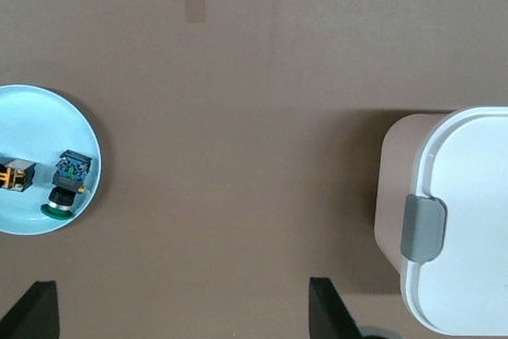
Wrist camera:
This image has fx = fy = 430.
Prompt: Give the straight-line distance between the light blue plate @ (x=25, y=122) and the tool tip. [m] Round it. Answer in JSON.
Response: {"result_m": 0.42}

